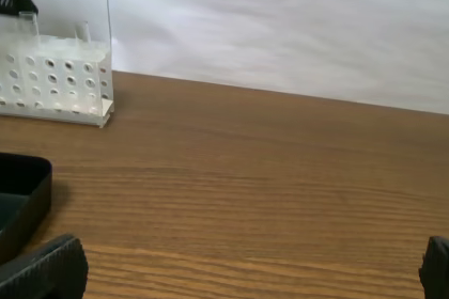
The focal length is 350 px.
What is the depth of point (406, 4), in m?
0.56
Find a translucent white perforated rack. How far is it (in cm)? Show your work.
Position in the image: (22, 73)
Opposite edges: (20, 115), (30, 14)
Apparent size = √((30 - 20)² + (115 - 14)²) = 101 px
Actual size ≈ 12.3 cm
Distance from the camera = focal length · actual size / apparent size = 350 · 12.3 / 101 = 42.6 cm
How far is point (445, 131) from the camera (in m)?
0.60
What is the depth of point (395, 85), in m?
0.64
